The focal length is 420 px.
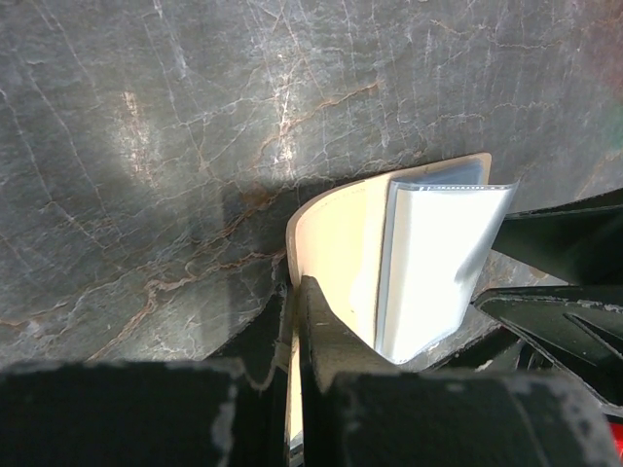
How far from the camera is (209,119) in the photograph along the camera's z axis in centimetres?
12.9

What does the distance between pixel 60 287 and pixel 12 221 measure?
0.023 meters

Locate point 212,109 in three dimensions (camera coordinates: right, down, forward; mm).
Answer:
(-30, -38, 128)

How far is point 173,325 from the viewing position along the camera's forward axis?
144 mm

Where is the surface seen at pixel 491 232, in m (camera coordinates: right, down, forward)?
(0.085, -0.001, 0.202)

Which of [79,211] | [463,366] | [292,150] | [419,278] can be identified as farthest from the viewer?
[463,366]

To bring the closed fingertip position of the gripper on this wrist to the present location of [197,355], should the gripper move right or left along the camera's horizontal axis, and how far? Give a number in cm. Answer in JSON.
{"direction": "left", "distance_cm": 3.7}

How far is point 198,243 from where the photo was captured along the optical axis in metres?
0.140

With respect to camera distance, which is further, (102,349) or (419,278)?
(419,278)

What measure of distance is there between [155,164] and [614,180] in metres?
0.413

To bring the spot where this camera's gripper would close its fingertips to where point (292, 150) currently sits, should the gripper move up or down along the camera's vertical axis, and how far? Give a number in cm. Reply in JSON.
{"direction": "up", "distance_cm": 4.9}

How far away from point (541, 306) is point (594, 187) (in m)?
0.230

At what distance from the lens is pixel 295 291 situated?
0.431 ft

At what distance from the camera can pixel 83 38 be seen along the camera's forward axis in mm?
102

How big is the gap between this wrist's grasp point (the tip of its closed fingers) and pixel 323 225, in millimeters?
28

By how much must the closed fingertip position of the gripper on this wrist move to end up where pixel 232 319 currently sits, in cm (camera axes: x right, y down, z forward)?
(-2.5, 1.4, 1.0)

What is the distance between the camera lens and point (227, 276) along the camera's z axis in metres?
0.151

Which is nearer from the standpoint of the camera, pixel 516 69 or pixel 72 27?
pixel 72 27

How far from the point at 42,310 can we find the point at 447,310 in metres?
0.178

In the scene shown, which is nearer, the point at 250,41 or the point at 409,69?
the point at 250,41

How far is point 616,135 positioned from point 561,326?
0.245 metres

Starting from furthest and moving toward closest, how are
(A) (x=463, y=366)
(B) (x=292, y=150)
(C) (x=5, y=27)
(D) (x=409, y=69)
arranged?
(A) (x=463, y=366) → (D) (x=409, y=69) → (B) (x=292, y=150) → (C) (x=5, y=27)

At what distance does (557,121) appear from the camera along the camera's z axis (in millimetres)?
274

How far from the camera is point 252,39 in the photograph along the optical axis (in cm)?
12.9

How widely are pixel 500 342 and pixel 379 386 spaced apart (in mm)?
359

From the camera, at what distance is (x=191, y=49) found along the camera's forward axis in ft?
0.389

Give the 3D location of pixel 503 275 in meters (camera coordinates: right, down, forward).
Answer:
(0.135, 0.030, 0.299)
